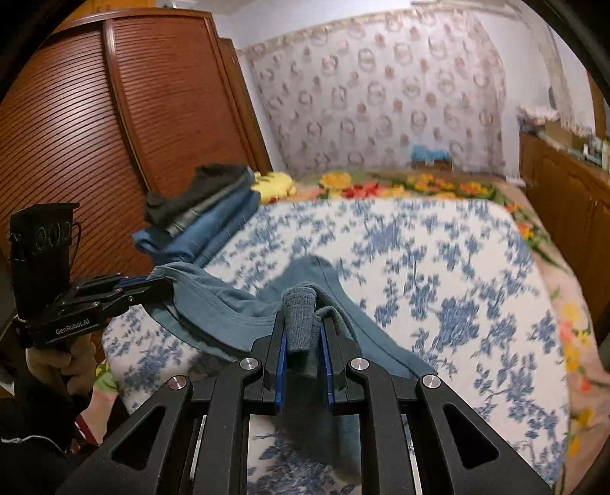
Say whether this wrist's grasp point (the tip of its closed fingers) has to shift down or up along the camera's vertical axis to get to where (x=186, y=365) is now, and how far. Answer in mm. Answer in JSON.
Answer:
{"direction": "down", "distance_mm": 86}

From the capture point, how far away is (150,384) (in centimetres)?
22.2

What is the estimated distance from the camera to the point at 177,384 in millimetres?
64

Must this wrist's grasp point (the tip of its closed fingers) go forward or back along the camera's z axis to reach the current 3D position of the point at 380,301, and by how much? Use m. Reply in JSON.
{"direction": "forward", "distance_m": 0.136}

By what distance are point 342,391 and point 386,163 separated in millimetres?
2187

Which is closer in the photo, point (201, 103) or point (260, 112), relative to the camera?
point (201, 103)

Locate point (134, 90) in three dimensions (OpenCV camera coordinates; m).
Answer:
(-0.688, -0.702, 0.590)

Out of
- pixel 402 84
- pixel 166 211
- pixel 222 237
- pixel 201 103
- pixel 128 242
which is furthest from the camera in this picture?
pixel 402 84

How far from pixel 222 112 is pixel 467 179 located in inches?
55.81

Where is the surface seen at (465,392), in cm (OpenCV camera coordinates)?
(14.2, 11.4, 15.0)

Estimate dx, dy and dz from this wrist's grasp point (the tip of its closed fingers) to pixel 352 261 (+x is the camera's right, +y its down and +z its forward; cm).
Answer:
(7.0, -3.8, 20.9)

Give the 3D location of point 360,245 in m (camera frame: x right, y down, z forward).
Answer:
(0.089, -0.027, 0.364)

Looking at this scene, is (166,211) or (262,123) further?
(262,123)

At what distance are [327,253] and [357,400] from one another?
0.31 m

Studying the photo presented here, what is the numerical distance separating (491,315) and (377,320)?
0.13 metres

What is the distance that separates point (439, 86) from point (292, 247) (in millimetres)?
1978

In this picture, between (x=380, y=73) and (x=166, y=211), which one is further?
(x=380, y=73)

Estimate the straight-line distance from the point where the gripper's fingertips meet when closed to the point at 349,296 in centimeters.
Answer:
16.6

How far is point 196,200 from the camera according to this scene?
0.38m

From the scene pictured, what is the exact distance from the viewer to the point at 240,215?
0.46m

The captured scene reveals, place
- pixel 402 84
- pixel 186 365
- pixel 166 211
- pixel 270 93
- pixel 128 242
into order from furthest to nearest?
1. pixel 270 93
2. pixel 402 84
3. pixel 128 242
4. pixel 166 211
5. pixel 186 365

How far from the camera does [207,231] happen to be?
0.40m

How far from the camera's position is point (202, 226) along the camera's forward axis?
1.284ft

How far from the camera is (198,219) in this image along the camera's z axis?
388 mm

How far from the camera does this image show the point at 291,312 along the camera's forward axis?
0.11m

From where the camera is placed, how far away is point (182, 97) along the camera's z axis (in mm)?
812

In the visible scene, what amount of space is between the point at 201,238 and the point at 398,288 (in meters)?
0.32
